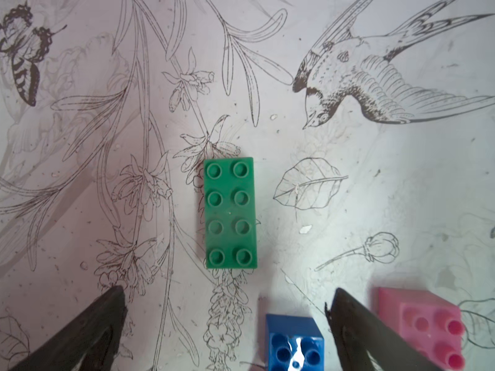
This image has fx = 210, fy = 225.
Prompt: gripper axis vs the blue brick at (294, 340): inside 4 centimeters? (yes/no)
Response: No.

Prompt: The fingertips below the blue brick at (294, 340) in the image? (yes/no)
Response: No.

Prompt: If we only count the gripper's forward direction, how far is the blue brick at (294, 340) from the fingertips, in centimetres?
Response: Something like 0.6 centimeters.

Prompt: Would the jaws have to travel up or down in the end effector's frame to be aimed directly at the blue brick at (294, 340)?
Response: Shift down.

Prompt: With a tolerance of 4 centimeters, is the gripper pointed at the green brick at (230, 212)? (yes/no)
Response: Yes.

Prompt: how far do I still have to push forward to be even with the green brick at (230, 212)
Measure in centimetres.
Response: About 4.3 centimeters.

